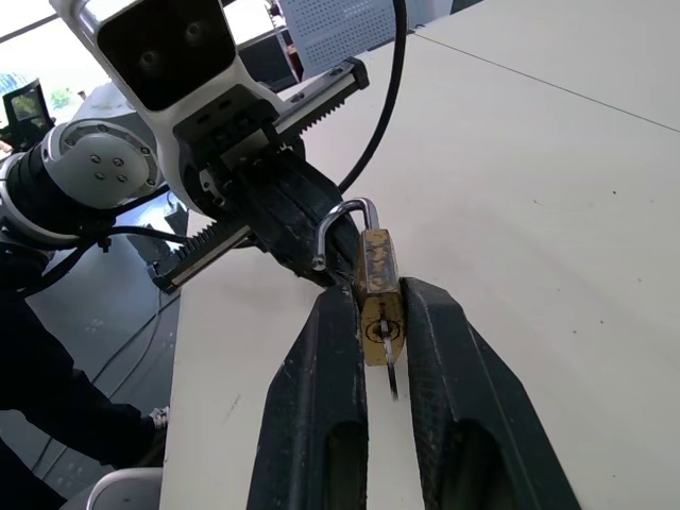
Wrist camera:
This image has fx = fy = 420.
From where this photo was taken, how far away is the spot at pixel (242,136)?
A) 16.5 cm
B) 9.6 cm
A
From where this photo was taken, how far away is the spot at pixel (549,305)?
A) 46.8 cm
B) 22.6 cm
B
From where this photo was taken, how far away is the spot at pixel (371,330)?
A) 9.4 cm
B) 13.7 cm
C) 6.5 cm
A
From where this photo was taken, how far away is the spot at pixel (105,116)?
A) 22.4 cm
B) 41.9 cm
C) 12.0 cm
A
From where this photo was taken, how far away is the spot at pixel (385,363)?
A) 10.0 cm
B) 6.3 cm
A
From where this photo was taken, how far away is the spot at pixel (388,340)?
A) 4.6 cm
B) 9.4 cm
B
